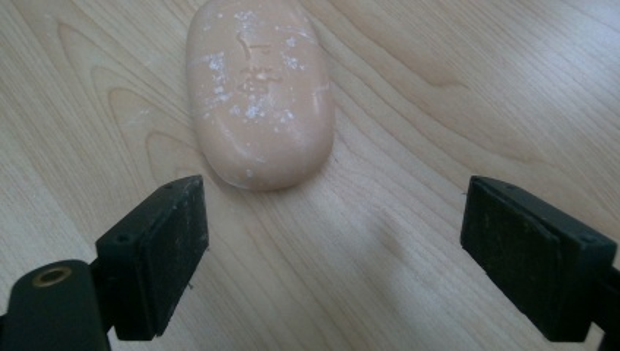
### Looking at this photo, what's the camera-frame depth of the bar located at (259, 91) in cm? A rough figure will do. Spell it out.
Twelve centimetres.

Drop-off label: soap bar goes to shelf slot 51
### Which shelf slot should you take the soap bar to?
Slot 51

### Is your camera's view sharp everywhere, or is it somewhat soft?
The image is somewhat soft, though the main shapes are still clear.

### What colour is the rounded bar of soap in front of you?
It is a peachy beige with some whitish flecks.

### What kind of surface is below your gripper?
It is a flat surface with a wood-grain pattern.

